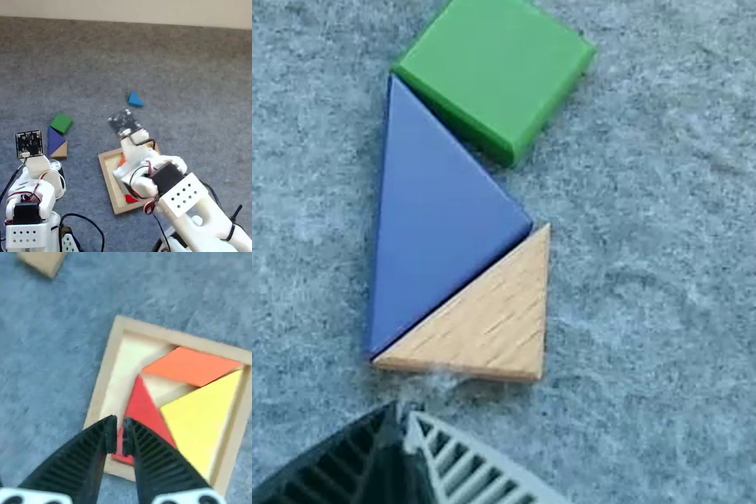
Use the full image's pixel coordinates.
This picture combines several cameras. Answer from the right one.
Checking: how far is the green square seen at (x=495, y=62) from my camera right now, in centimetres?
The depth is 16.0 centimetres.
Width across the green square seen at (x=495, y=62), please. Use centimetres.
I'd put it at 3.2 centimetres.
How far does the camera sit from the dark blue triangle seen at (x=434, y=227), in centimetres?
The camera is 15.1 centimetres from the dark blue triangle seen at (x=434, y=227).
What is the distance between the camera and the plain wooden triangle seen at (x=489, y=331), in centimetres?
Roughly 14.5 centimetres.
